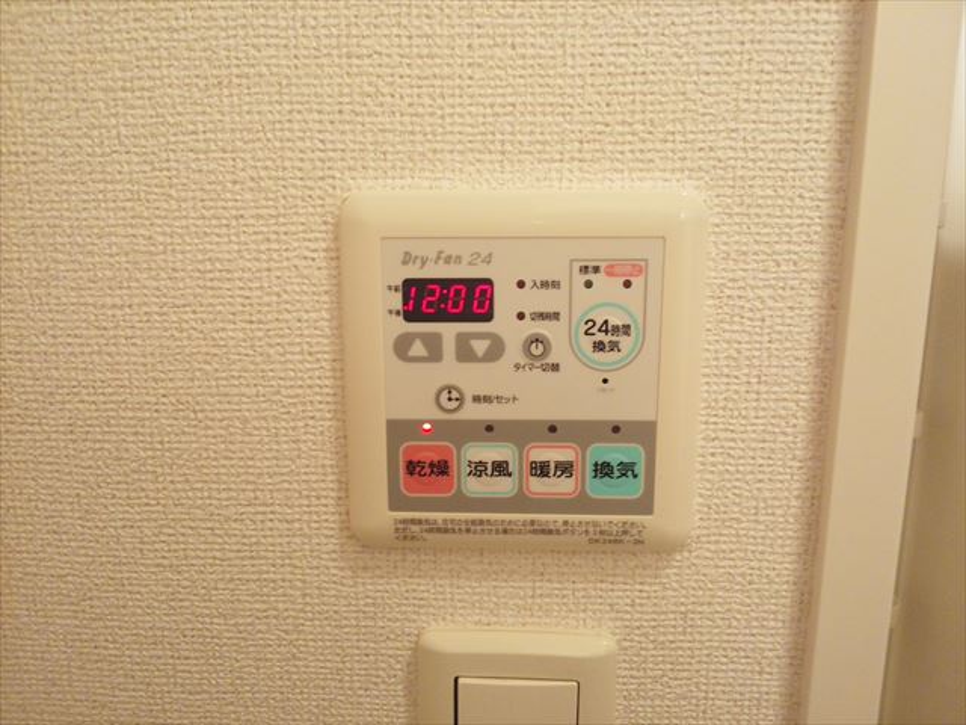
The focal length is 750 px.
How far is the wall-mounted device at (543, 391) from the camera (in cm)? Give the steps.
Edges: (342, 366), (698, 366)
Physical span ~ 11.5 cm
Span in the image = 698 - 342 = 356 px
Distance = focal length * physical span / span in the image = 750 * 11.5 / 356 = 24.2 cm
